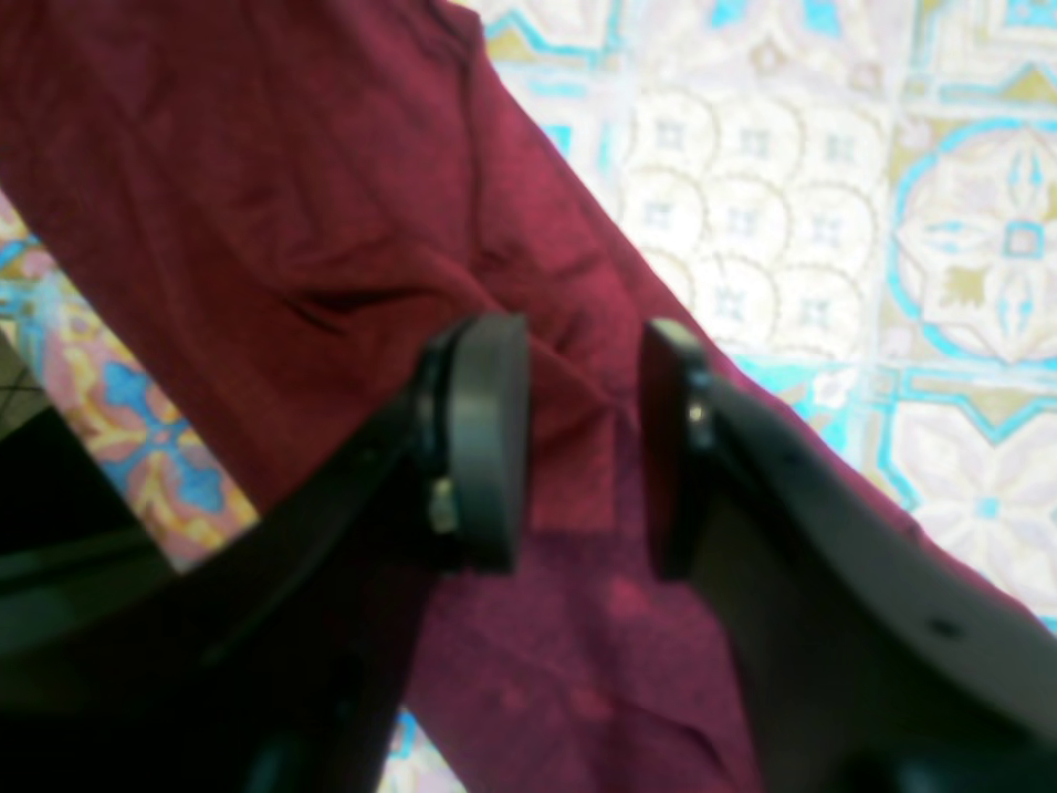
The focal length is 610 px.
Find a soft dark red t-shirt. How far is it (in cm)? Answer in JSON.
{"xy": [292, 189], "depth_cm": 20.0}
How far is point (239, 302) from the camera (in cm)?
19.8
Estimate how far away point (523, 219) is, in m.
0.199
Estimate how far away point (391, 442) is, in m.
0.085
